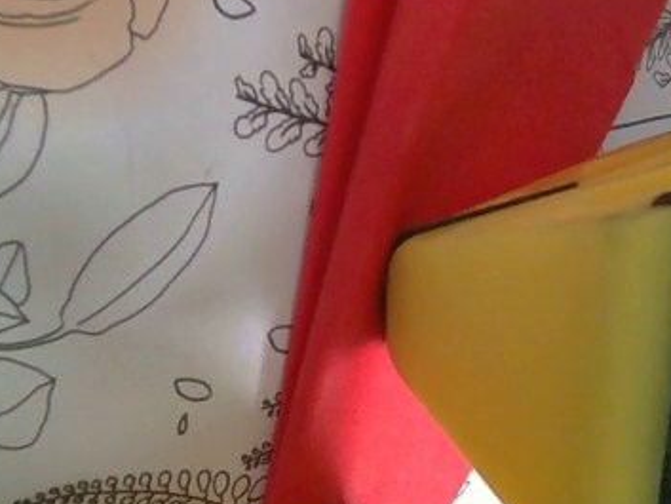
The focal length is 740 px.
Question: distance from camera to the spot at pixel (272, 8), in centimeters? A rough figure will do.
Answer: Looking through the camera, the spot at pixel (272, 8) is about 8 centimeters away.

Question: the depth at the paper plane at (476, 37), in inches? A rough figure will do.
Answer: The paper plane at (476, 37) lies at roughly 4 inches from the camera.

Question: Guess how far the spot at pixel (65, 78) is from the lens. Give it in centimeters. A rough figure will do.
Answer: The depth of the spot at pixel (65, 78) is 7 centimeters.

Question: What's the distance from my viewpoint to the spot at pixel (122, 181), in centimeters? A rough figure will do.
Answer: In camera coordinates, the spot at pixel (122, 181) has a depth of 7 centimeters.

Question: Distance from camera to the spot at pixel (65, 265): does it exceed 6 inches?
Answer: no

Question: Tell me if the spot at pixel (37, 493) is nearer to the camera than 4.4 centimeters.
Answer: no

